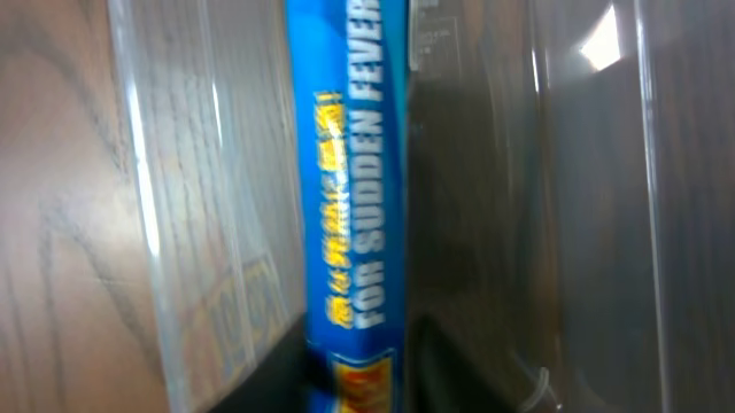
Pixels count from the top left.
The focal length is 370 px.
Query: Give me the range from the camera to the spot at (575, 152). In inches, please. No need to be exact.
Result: About 7 in from the camera.
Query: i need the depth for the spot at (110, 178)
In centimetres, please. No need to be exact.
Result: Close to 19 cm.
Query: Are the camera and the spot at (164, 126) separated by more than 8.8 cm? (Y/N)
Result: Y
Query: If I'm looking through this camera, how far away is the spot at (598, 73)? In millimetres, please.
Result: Depth: 164 mm.
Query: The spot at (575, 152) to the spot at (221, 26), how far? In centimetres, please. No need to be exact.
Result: I get 18 cm.
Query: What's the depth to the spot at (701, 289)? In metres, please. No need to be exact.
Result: Looks like 0.17 m.
